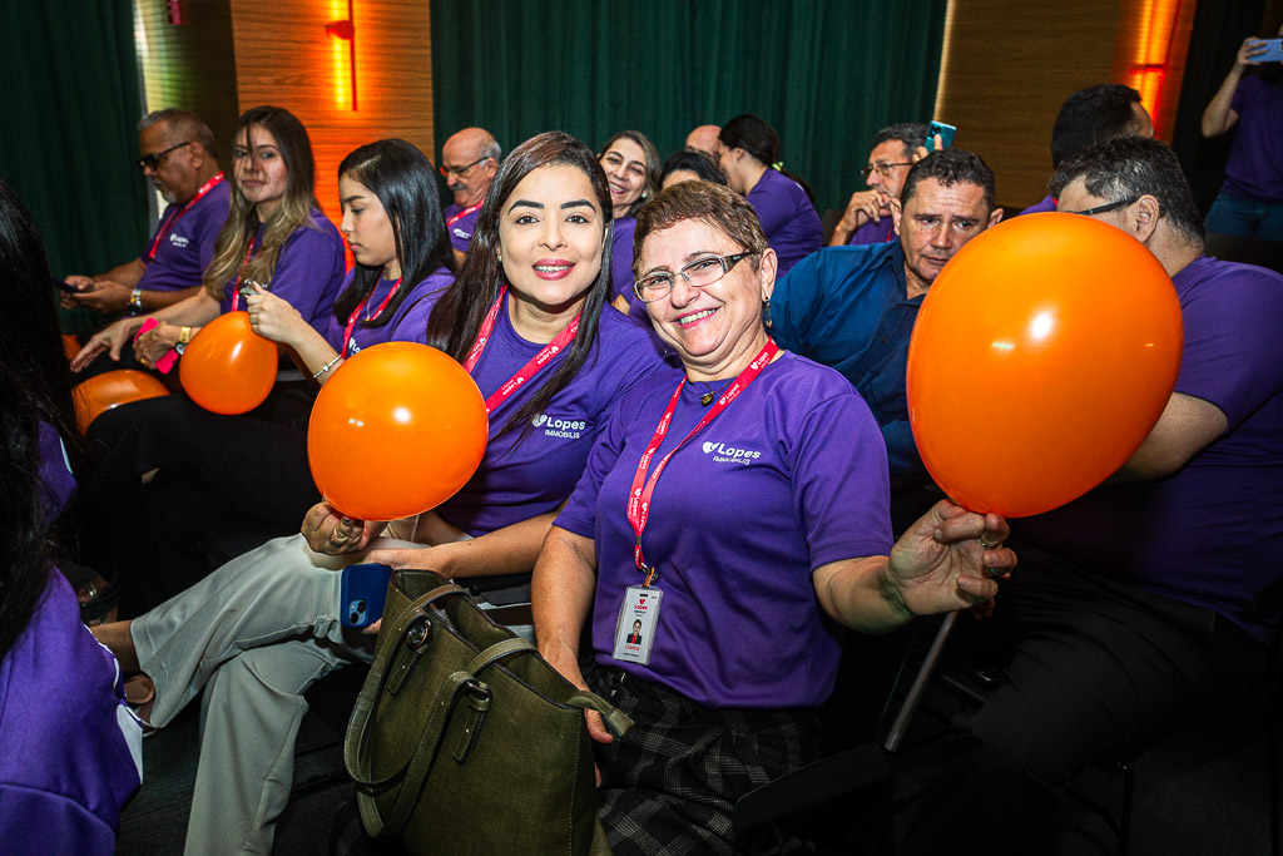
Determine the physical width of the orange balloon at pixel (1040, 362).
0.8 feet
Which is the far one, the orange balloon at pixel (1040, 362) or the id badge at pixel (637, 624)?
the id badge
Tell me how far into the scene the red lanyard at pixel (655, 441) sits, measured from the camera.
4.3 feet
How long would the id badge at pixel (637, 624) be if I held it up to a ruler?
0.3 feet
